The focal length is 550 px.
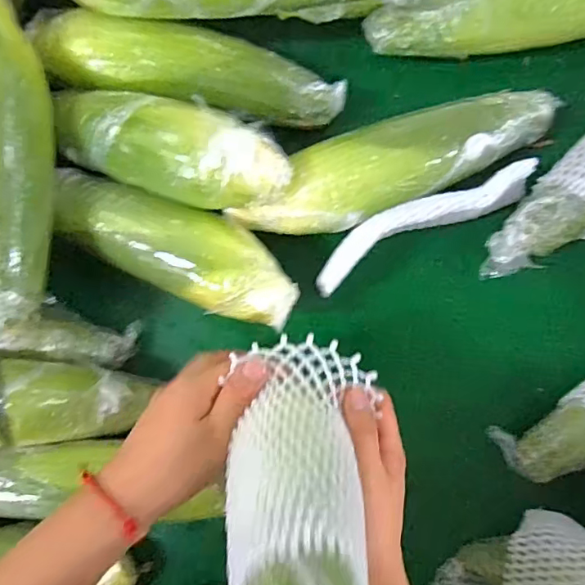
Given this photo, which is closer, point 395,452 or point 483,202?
point 395,452

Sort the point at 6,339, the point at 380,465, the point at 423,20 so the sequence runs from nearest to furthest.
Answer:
the point at 380,465 < the point at 6,339 < the point at 423,20

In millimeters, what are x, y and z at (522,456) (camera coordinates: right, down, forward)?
(177, 127, 401)

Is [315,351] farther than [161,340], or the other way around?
[161,340]

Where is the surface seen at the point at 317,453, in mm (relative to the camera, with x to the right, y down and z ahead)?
(13, 84, 277)

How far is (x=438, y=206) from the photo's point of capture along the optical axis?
0.395 meters

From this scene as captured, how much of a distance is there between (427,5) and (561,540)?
40.4cm

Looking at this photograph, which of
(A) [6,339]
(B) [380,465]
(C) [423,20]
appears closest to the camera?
(B) [380,465]

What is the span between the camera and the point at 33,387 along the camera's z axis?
0.384 meters

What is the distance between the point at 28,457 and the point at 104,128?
23.8 cm

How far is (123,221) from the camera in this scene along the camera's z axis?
416 millimetres

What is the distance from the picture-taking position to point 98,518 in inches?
11.41

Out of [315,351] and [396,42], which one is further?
[396,42]

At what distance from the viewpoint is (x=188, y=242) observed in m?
0.398

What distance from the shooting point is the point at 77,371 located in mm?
410

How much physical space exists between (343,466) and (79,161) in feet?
0.984

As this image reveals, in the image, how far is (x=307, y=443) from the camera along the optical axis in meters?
0.282

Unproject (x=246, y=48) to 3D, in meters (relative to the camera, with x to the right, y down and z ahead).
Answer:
(-0.032, -0.177, 0.419)

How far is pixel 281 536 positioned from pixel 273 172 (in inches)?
9.38

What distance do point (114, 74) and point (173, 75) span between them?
44mm

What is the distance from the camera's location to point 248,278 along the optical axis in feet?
1.272

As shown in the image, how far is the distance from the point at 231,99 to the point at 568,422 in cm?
34.4

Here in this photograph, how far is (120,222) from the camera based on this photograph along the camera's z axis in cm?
41.6
